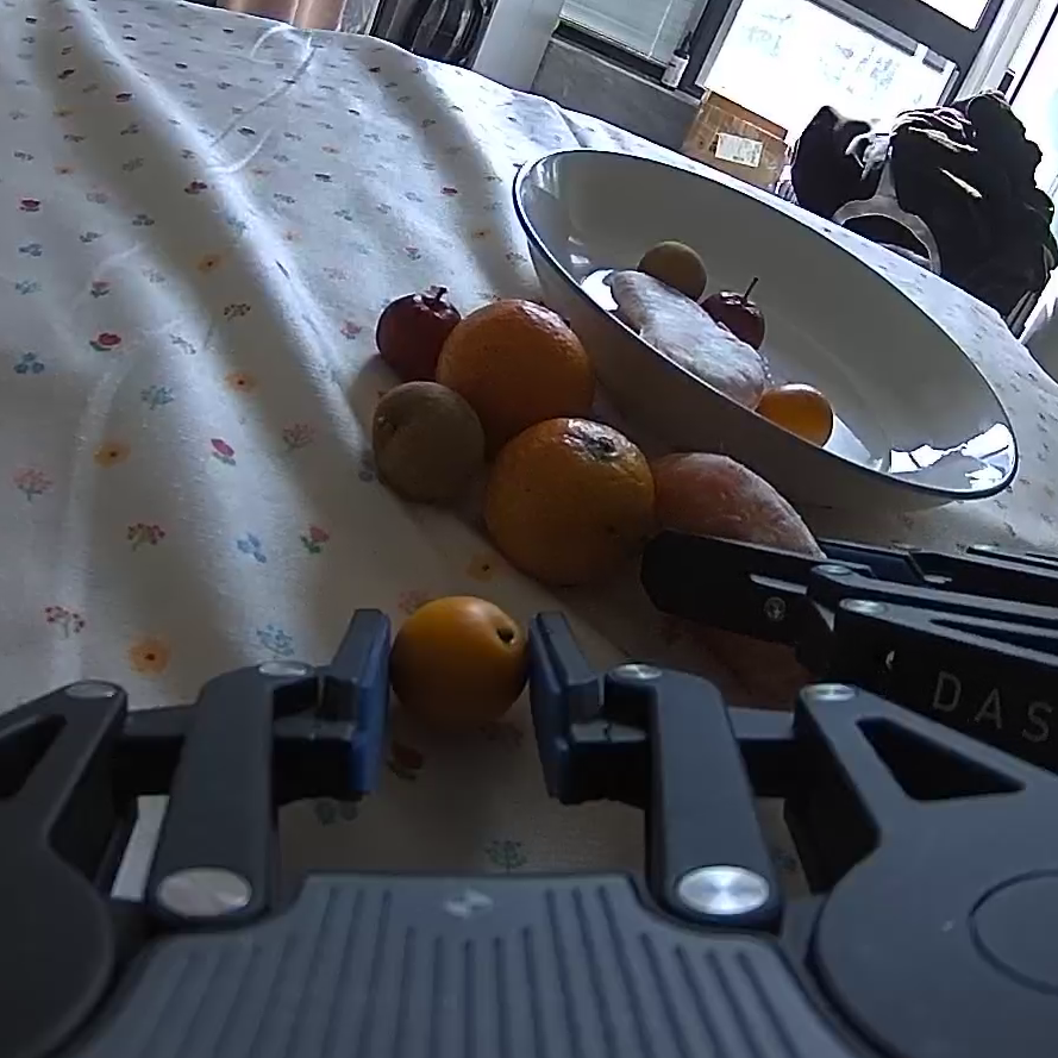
Width-wise, the brown kiwi-like fruit at [425, 439] comes in at 3 cm.
A straight line from the brown kiwi-like fruit at [425, 439] to the small orange fruit at [463, 642] would be 6 cm long.
In the depth comparison of the small orange fruit at [463, 642] and the small red fruit at [415, 330], the closer one is the small orange fruit.
